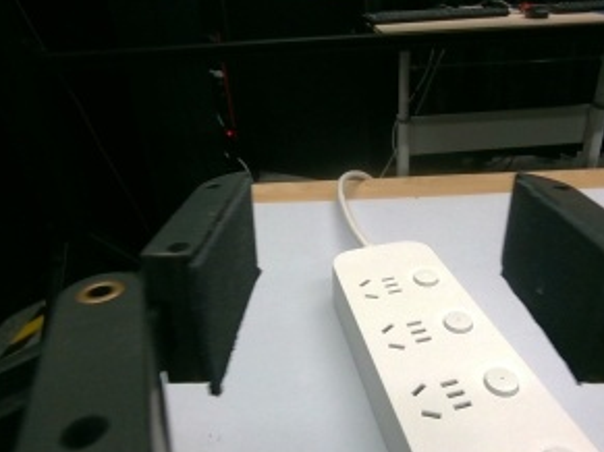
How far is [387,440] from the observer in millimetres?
200

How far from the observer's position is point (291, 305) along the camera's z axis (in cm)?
30.6

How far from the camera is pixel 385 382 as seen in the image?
0.200 meters

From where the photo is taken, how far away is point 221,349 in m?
0.090

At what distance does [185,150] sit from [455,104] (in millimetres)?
1412

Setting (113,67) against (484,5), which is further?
(484,5)

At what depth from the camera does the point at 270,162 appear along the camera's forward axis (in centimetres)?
227.3

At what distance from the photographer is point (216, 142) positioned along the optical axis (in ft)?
5.176

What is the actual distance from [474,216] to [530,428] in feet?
0.826

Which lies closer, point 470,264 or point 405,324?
point 405,324

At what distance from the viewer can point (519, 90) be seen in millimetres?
2157

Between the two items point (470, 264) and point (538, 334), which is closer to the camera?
point (538, 334)

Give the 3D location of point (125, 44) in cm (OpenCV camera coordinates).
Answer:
(-44.6, -46.4, 119.8)

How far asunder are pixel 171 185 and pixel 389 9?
1.056 meters

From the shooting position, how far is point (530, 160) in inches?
89.08

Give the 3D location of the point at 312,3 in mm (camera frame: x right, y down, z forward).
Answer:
(46, -920, 1860)

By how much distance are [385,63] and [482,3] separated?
0.550m
